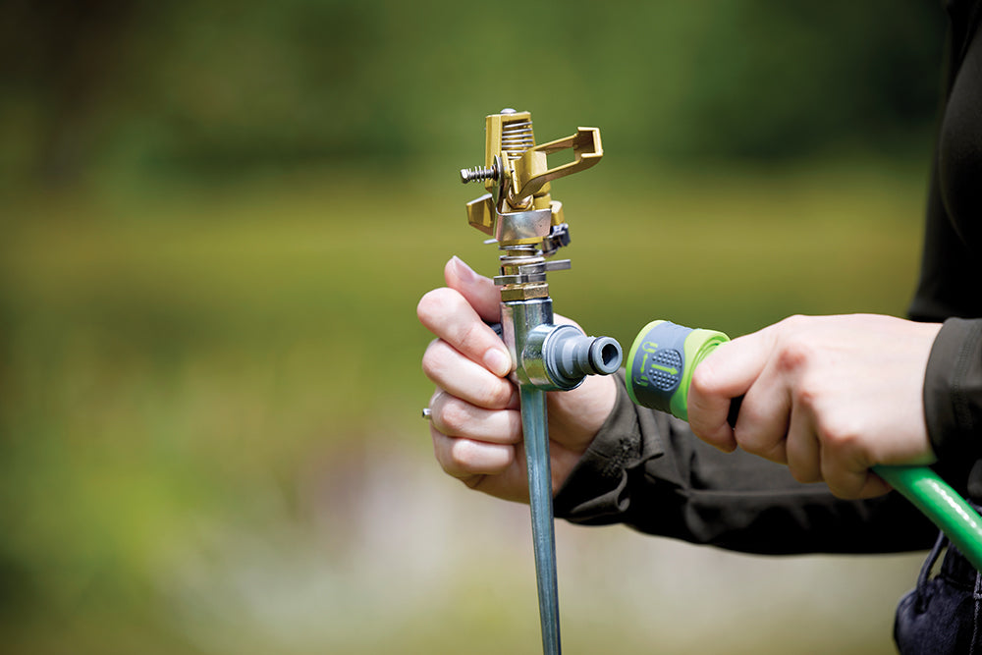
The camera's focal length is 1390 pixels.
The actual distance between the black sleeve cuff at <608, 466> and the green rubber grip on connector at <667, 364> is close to 9.0 inches.
